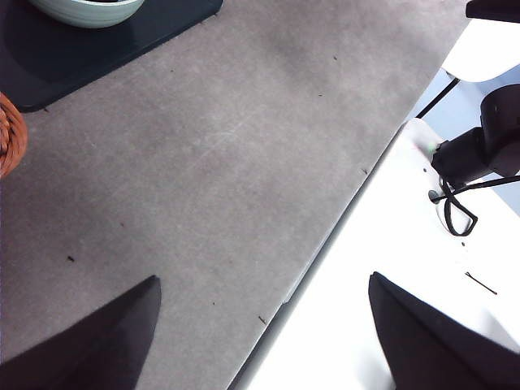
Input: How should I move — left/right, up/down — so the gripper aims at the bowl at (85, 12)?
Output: About 144mm to the left and 104mm up.
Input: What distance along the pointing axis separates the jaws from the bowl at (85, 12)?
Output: Roughly 222mm ahead of the tips.
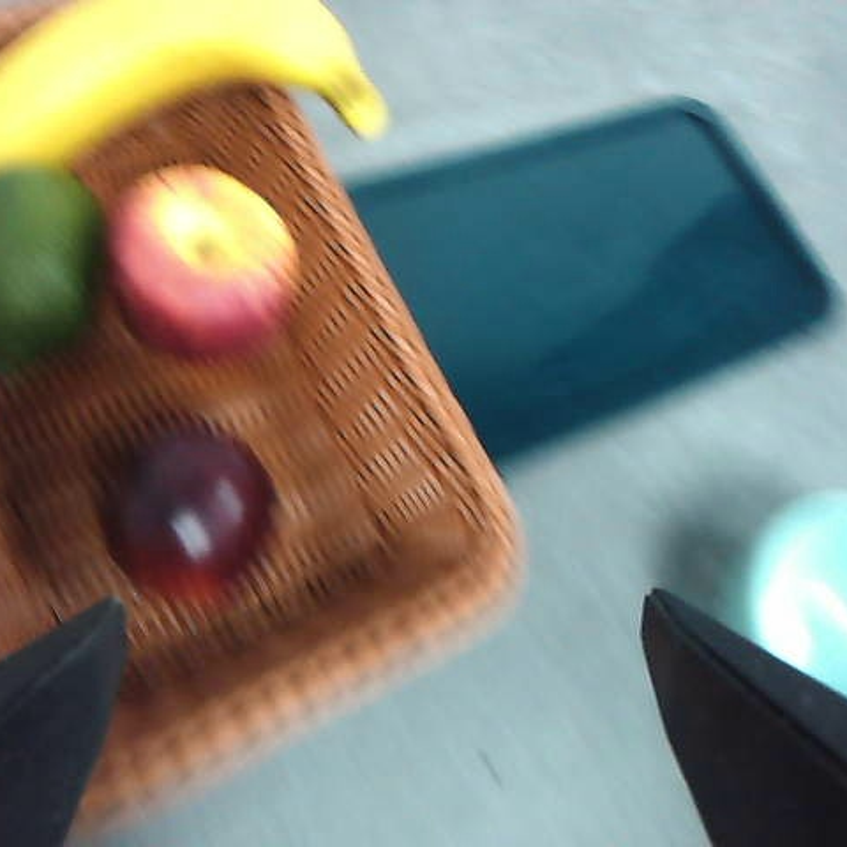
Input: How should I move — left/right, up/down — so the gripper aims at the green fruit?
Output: About 132mm to the left and 23mm up.
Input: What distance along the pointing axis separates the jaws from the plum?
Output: Roughly 133mm ahead of the tips.
